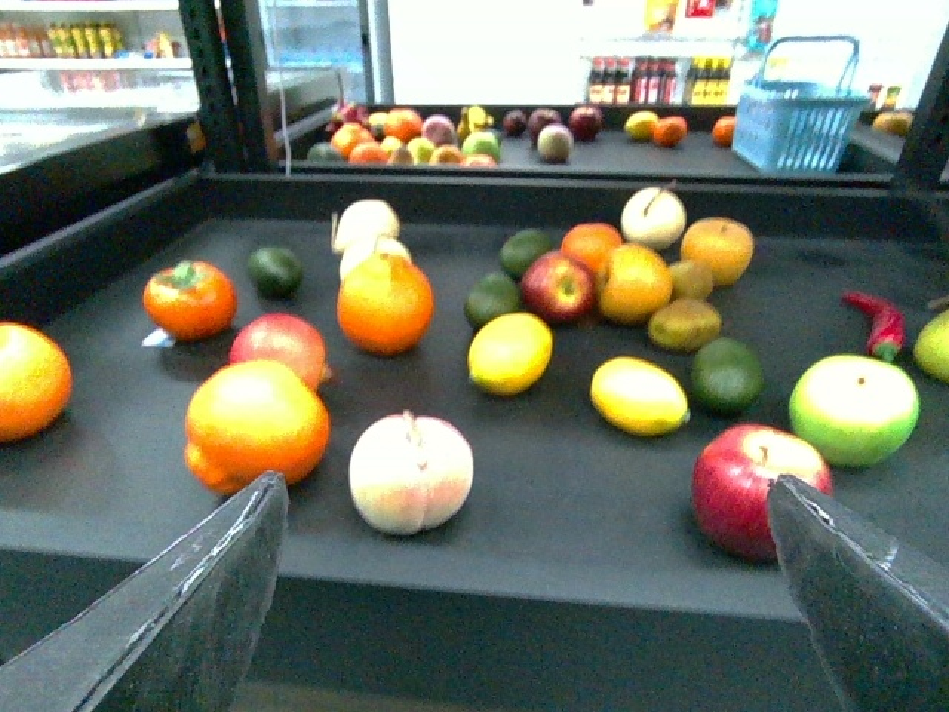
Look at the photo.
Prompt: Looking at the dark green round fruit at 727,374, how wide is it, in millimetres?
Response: 57

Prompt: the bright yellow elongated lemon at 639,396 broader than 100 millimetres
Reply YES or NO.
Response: NO

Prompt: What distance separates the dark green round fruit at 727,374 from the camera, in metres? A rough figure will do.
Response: 0.50

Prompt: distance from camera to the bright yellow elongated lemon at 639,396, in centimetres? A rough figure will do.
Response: 48

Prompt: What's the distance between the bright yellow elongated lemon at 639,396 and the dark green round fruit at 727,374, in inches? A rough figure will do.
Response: 3

